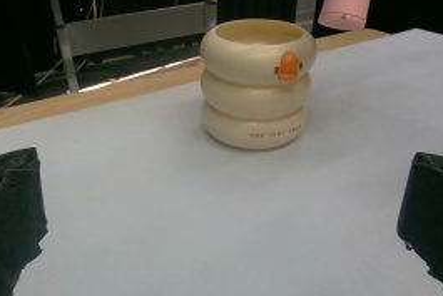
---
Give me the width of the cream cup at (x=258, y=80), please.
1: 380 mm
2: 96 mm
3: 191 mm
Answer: 2
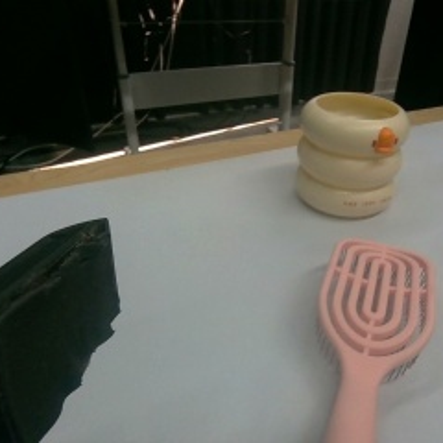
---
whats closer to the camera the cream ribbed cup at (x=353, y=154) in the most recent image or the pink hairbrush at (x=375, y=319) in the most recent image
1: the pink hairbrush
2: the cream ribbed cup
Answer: 1
